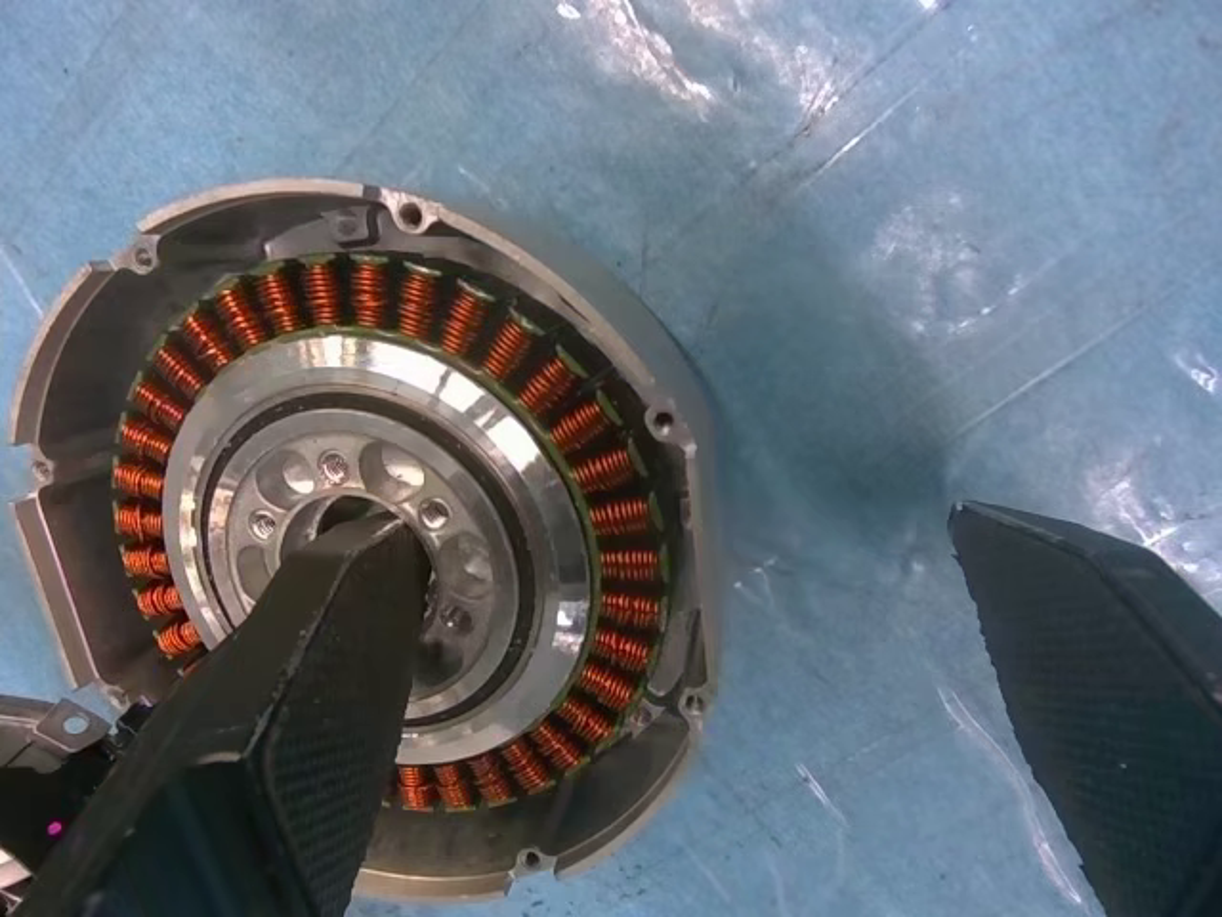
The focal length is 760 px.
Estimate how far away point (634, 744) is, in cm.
10.6
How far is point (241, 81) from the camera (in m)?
0.109
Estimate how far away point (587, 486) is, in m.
0.092
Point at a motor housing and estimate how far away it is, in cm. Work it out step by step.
Location: (501, 541)
Endpoints: (71, 284), (698, 734)
Span in pixels = sqrt((698 - 71)**2 + (734 - 284)**2) = 772 px
Actual span ~ 9.6 cm
Distance = focal length * actual span / span in pixels = 760 * 9.6 / 772 = 9.5 cm
